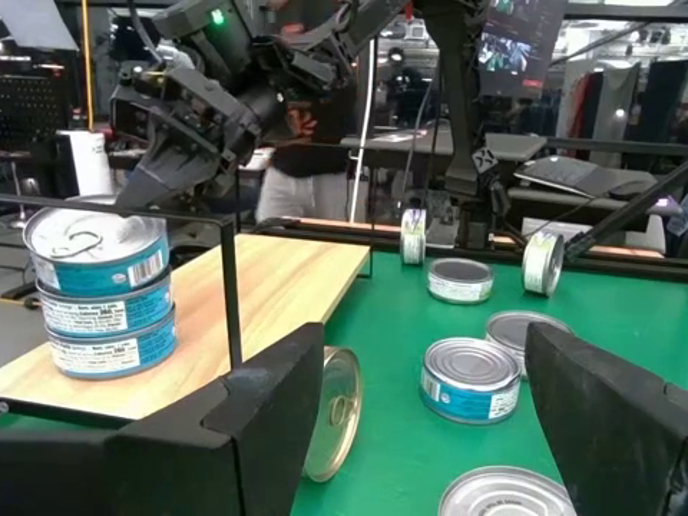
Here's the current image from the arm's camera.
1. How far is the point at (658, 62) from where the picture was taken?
Maybe 2.644m.
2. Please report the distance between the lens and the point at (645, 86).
Close to 2.703m.
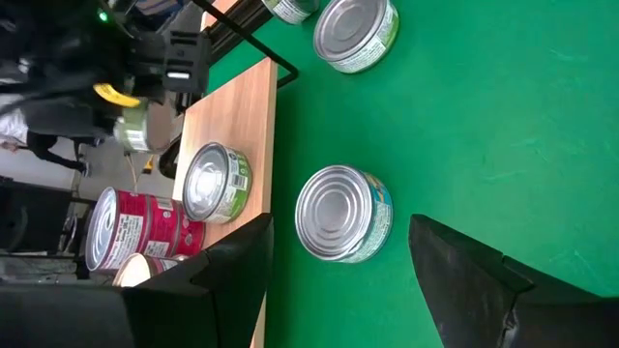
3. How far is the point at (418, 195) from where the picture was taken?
Maybe 0.253m.
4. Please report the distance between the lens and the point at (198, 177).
Close to 0.337m.
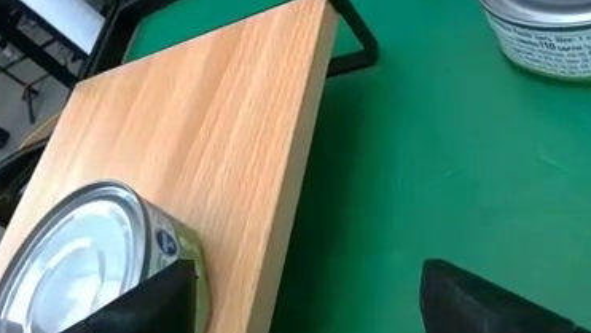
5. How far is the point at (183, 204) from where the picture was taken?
Maybe 0.208m.
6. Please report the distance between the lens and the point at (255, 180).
Close to 0.191m.
